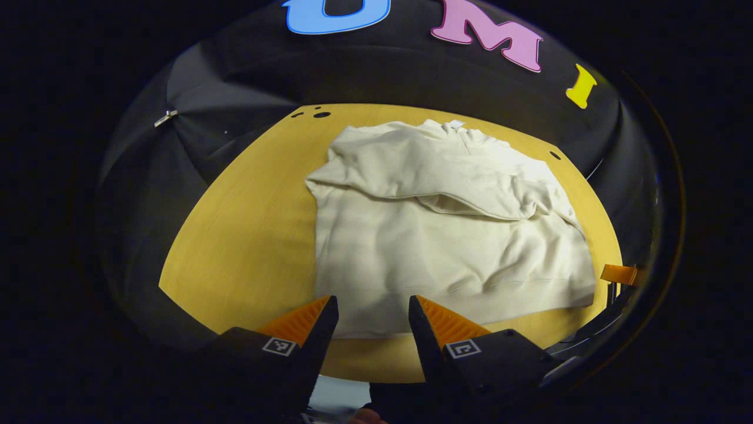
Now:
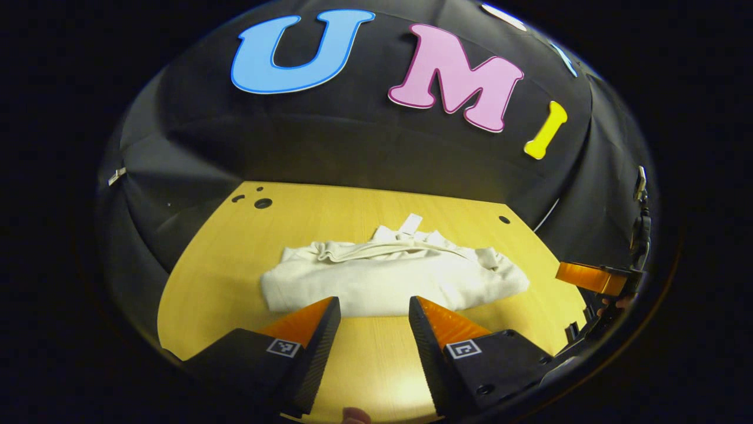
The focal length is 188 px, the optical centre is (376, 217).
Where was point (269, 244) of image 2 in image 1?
[330, 136]
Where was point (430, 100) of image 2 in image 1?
[468, 39]
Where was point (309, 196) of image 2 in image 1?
[367, 110]
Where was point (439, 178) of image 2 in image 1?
[485, 103]
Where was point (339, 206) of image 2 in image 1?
[394, 116]
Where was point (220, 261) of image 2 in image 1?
[281, 150]
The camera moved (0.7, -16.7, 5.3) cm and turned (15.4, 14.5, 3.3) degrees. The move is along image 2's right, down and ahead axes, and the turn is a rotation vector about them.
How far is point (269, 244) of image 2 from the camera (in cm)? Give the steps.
Match in image 1: (330, 136)
Lens distortion: too large to triangulate
Depth by eye ≈ 35.5 cm
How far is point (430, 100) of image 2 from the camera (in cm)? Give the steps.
Match in image 1: (468, 39)
Lens distortion: too large to triangulate
Depth by eye ≈ 34.7 cm
